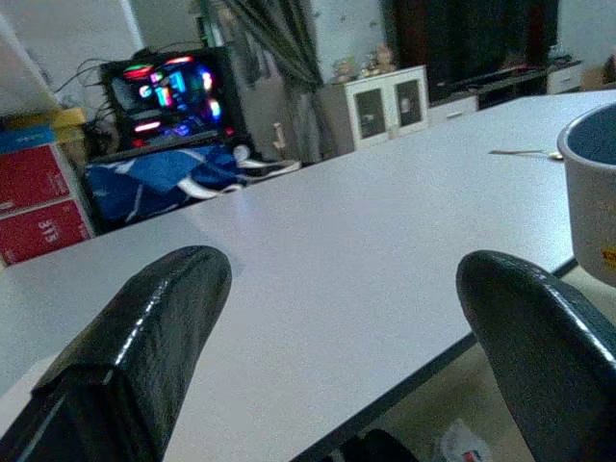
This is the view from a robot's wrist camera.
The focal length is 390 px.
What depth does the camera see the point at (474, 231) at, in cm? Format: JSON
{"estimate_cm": 46.6}

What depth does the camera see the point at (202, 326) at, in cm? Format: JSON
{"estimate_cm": 9.0}

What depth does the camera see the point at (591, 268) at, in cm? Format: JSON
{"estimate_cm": 24.5}

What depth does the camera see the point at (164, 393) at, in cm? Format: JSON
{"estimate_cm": 6.9}

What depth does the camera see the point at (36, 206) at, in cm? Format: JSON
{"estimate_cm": 73.6}

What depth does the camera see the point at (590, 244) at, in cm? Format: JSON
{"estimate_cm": 23.7}

